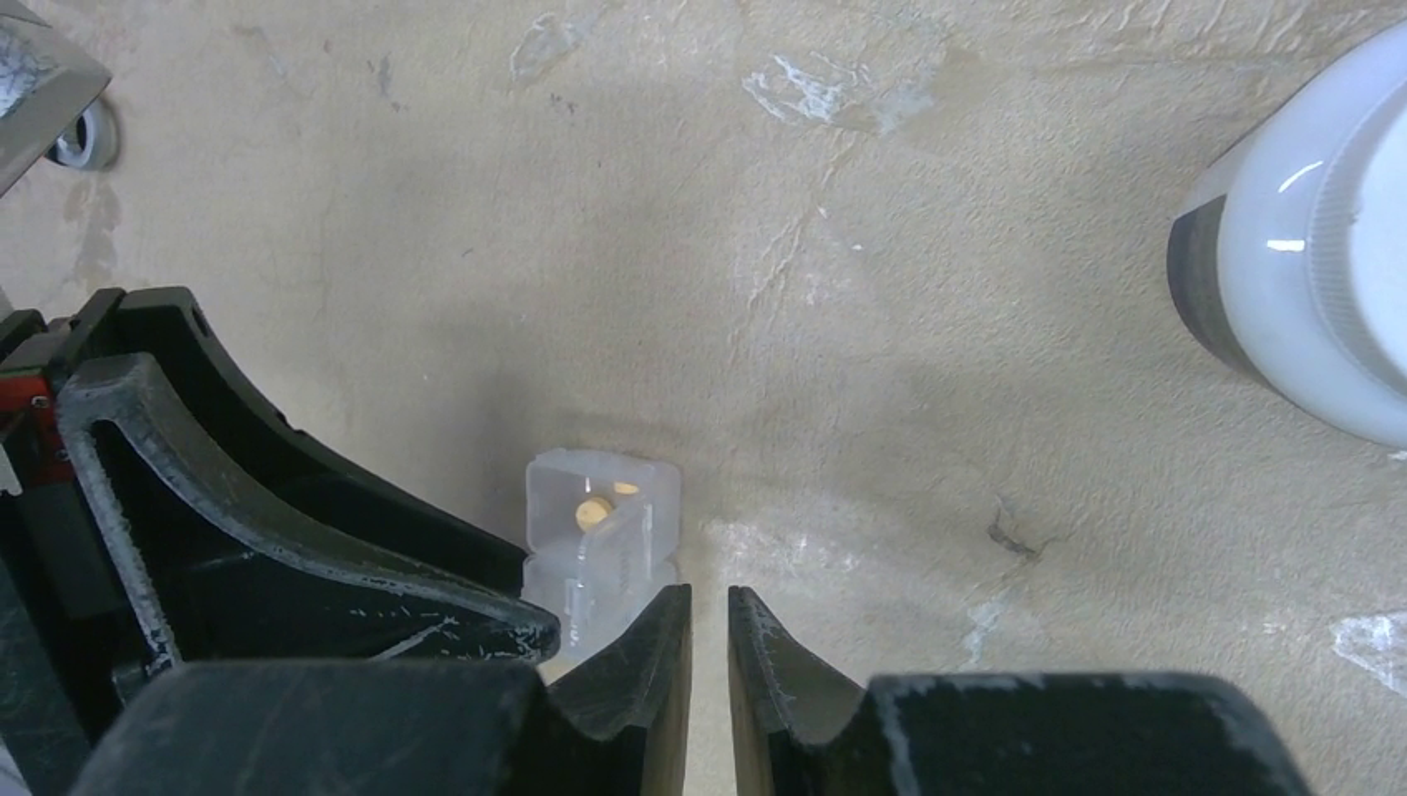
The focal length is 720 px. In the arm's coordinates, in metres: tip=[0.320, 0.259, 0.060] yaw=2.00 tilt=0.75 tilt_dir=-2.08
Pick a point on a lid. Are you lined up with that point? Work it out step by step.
Lid: pixel (1356, 247)
Where the gripper would land if lowered straight down: (794, 519)
Gap right in the picture ≈ 0.087 m
Gap up in the picture ≈ 0.063 m
Picture right, in the arm's axes = (cos(yaw), sin(yaw)) = (cos(2.00), sin(2.00)) = (-0.416, 0.909)
Picture up, in the arm's axes = (-sin(yaw), cos(yaw)) = (-0.909, -0.416)
Move = gap right × picture right + gap up × picture up = 0.087 × (-0.416, 0.909) + 0.063 × (-0.909, -0.416) = (-0.093, 0.053) m
Target = tip + move = (0.320, 0.259) + (-0.093, 0.053) = (0.227, 0.312) m
Distance to move = √((-0.093)² + 0.053²) = 0.107 m
Lined up (within 0.02 m)? 0.107 ≥ 0.02, so no
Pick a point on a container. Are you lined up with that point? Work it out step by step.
Container: pixel (1286, 244)
Where the gripper would land if lowered straight down: (794, 519)
Gap right in the picture ≈ 0.085 m
Gap up in the picture ≈ 0.063 m
Picture right, in the arm's axes = (cos(yaw), sin(yaw)) = (cos(2.00), sin(2.00)) = (-0.416, 0.909)
Picture up, in the arm's axes = (-sin(yaw), cos(yaw)) = (-0.909, -0.416)
Move = gap right × picture right + gap up × picture up = 0.085 × (-0.416, 0.909) + 0.063 × (-0.909, -0.416) = (-0.093, 0.051) m
Target = tip + move = (0.320, 0.259) + (-0.093, 0.051) = (0.227, 0.310) m
Distance to move = √((-0.093)² + 0.051²) = 0.106 m
Lined up (within 0.02 m)? 0.106 ≥ 0.02, so no
